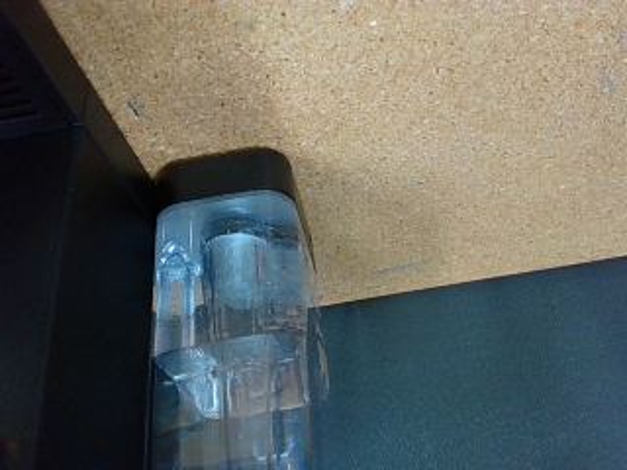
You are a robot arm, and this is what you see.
Operator: Let me know the depth of the spot at (251, 108). Report lengths in mm. Answer in a sentence.
Robot: The z-distance from the camera to the spot at (251, 108) is 305 mm.
Operator: What depth does the camera see the spot at (69, 355) at in mm? Answer in a sentence.
Robot: Seen from the camera, the spot at (69, 355) lies at a depth of 220 mm.
Operator: Now find how far the spot at (69, 355) is from the spot at (263, 126). Report lengths in mm. Answer in a sentence.
Robot: The spot at (263, 126) and the spot at (69, 355) are 152 mm apart.
Operator: What's the straight distance from the spot at (240, 83) over to the spot at (265, 263) in mm? Answer in a sentence.
Robot: The estimated distance from the spot at (265, 263) to the spot at (240, 83) is 93 mm.
Operator: distance camera the spot at (263, 126)
Report lengths in mm. Answer in a sentence.
Robot: The scene depth at the spot at (263, 126) is 316 mm.
Operator: Between the spot at (65, 351) and the spot at (265, 263), which is nearer the lens? Answer in a sentence.
Robot: Between the spot at (265, 263) and the spot at (65, 351), the one more in the foreground is the spot at (65, 351).
Operator: Depth estimate for the spot at (598, 40), please. Report lengths in mm. Answer in a sentence.
Robot: The spot at (598, 40) appears at a camera distance of 293 mm.
